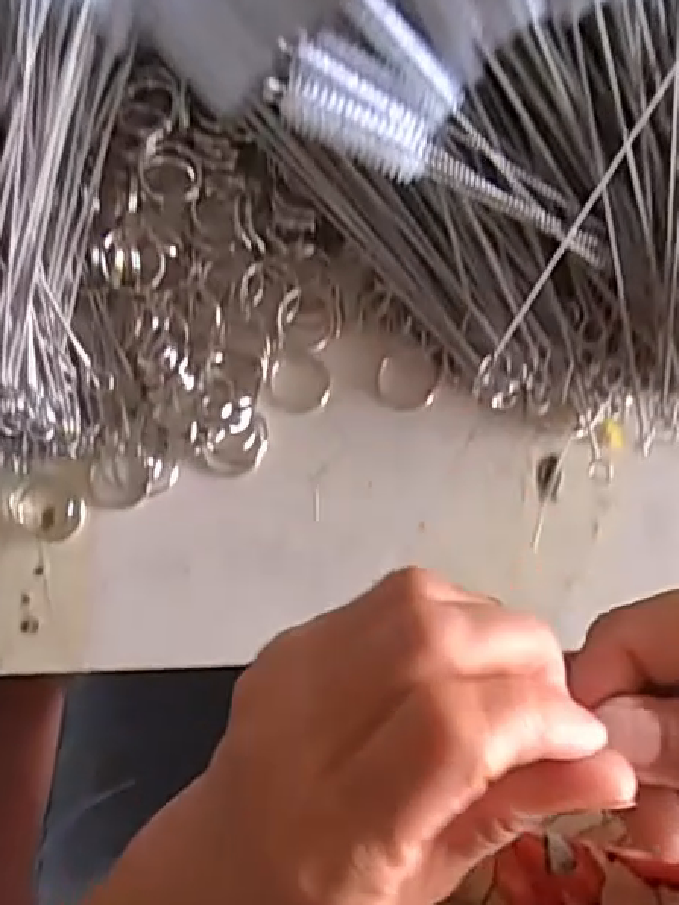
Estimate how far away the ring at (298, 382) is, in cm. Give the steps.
Edge pixels: (268, 383), (330, 383)
Physical span ≈ 2.4 cm
Span in pixels = 330 − 268 = 62 px
Focal length ≈ 870 px
Depth = focal length × physical span ÷ span in pixels = 870 × 2.4 ÷ 62 = 33.7 cm
